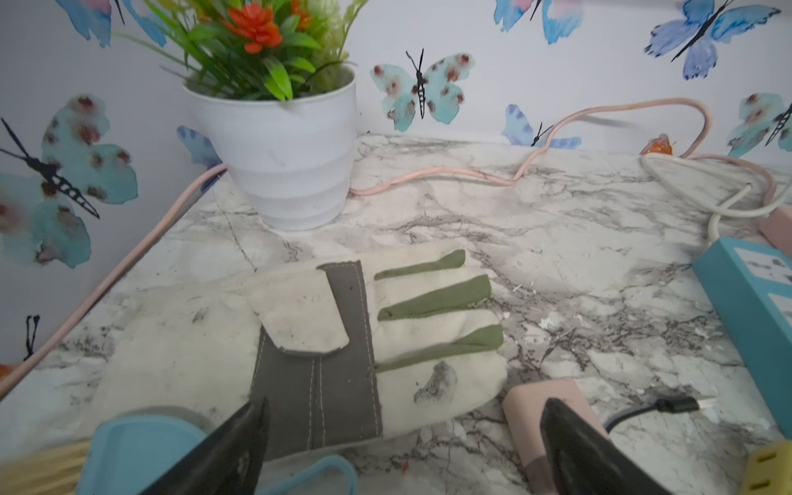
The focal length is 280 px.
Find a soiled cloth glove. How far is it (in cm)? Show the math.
Position in the image: (299, 342)
Edges: (93, 396), (498, 321)
Size in pixels = √((498 − 93)² + (396 − 321)²) = 412 px
Physical size ≈ 25.1 cm
Depth = focal length × physical size ÷ size in pixels = 280 × 25.1 ÷ 412 = 17.1 cm
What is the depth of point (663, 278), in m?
0.248
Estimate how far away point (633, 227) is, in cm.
29.7
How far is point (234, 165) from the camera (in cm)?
21.2
